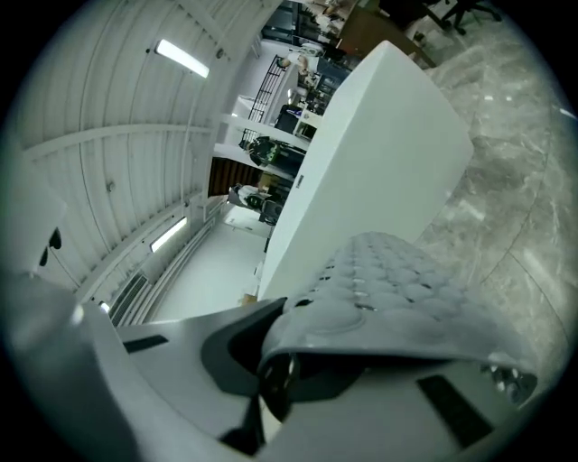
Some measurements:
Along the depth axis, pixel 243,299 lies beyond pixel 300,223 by 2.0m.
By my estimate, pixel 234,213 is 5.3m from the camera.
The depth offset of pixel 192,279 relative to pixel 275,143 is 1.0m.
